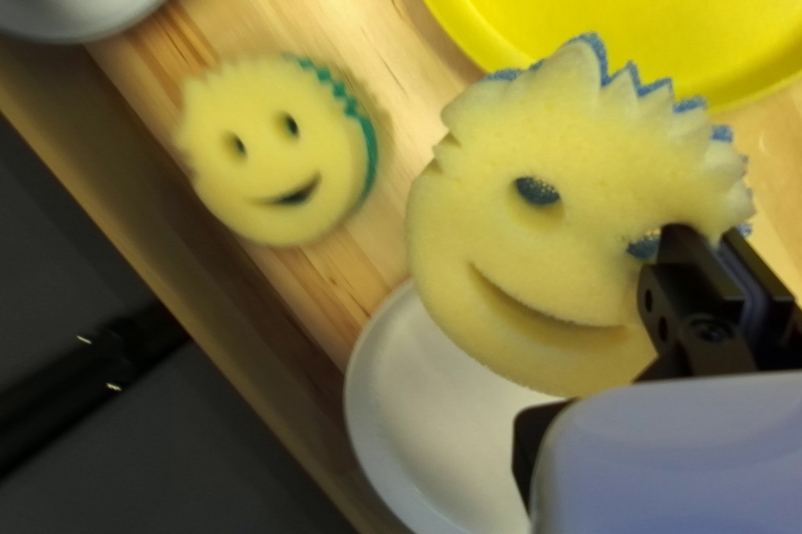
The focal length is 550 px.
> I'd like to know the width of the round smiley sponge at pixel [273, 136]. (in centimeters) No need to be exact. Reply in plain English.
A grasp on the round smiley sponge at pixel [273, 136] requires a jaw opening of about 10 cm.
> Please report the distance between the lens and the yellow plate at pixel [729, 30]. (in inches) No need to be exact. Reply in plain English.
Relative to the camera, the yellow plate at pixel [729, 30] sits at a depth of 11 in.
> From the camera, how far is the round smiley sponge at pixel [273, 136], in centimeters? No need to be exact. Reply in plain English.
Along the camera's viewing axis, the round smiley sponge at pixel [273, 136] is 29 cm out.
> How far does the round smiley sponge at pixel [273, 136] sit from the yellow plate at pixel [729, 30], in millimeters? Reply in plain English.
The direct distance between the yellow plate at pixel [729, 30] and the round smiley sponge at pixel [273, 136] works out to 235 mm.
